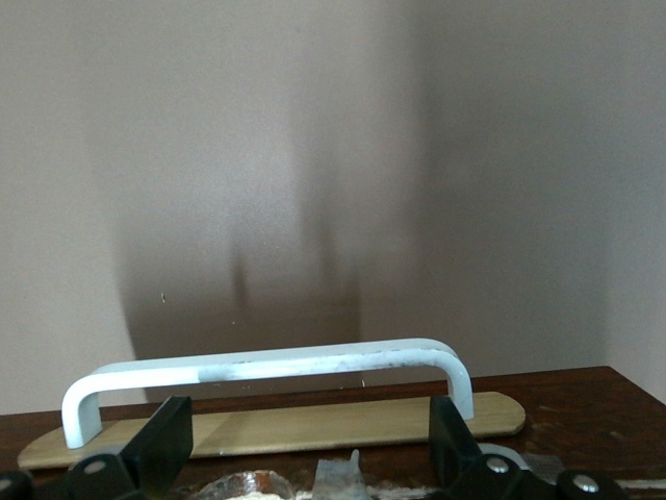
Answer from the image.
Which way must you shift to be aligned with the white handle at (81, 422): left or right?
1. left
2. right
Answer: 1
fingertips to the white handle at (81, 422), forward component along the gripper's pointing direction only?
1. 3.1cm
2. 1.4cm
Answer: 2
